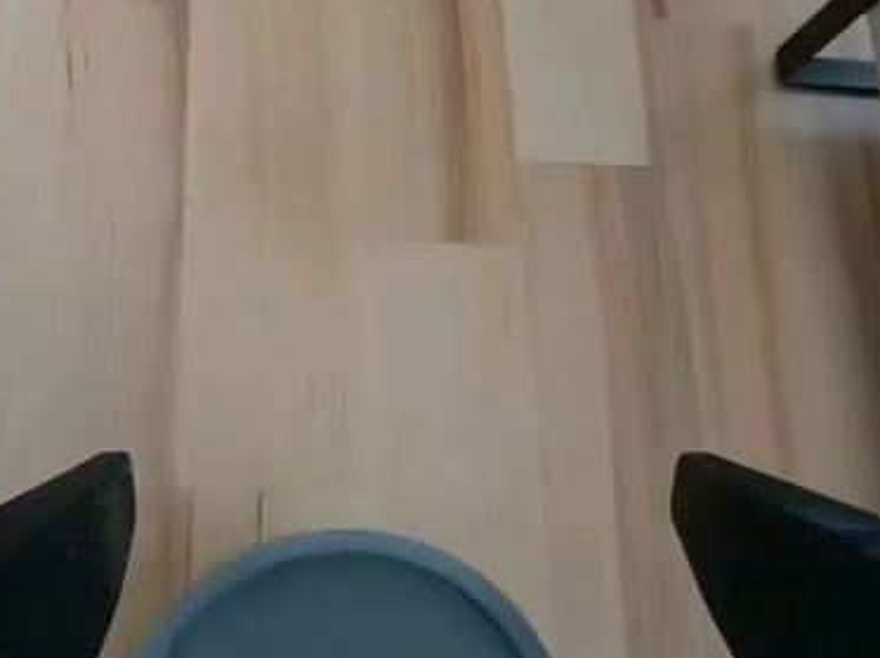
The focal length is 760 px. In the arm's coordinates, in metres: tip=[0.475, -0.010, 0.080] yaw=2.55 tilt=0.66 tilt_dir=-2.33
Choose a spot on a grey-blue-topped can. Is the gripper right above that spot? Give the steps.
Grey-blue-topped can: at (347, 652)
Going straight down, the gripper lands at: (346, 520)
Offset right in the image ~ -0.010 m
Offset up in the image ~ -0.023 m
Image right, in the arm's axes = (cos(yaw), sin(yaw)) = (cos(2.55), sin(2.55)) = (-0.830, 0.558)
Image up, in the arm's axes = (-sin(yaw), cos(yaw)) = (-0.558, -0.830)
Move = offset right * image right + offset up * image up = -0.010 * (-0.830, 0.558) + (-0.023) * (-0.558, -0.830) = (0.021, 0.014) m
New position = tip + move = (0.475, -0.010) + (0.021, 0.014) = (0.496, 0.004) m
Length of the move = sqrt(0.021**2 + 0.014**2) = 0.025 m
Lined up (within 0.02 m)? 0.025 >= 0.02, so no
